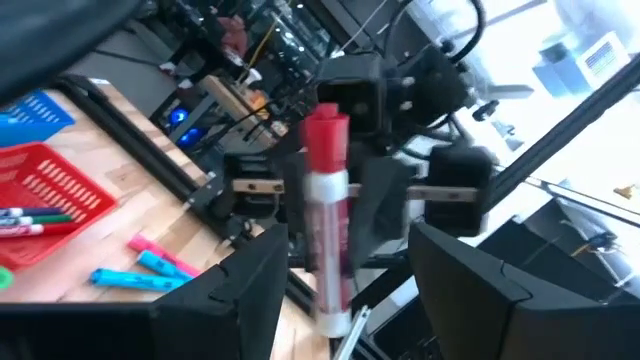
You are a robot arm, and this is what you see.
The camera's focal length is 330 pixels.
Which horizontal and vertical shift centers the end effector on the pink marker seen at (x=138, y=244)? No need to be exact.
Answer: Left by 267 mm, down by 178 mm.
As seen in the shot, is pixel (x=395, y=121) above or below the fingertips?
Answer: Above.
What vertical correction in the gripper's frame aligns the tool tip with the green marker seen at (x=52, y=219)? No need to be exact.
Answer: Down by 110 mm.
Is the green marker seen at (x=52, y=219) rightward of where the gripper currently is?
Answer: No.
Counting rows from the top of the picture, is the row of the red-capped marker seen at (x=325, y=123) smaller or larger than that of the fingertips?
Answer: Smaller.
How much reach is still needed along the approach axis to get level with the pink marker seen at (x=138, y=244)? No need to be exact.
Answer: 295 mm.
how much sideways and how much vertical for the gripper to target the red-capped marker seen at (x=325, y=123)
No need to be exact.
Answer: Left by 9 mm, up by 33 mm.
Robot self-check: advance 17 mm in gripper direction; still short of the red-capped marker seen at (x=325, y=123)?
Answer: Yes.
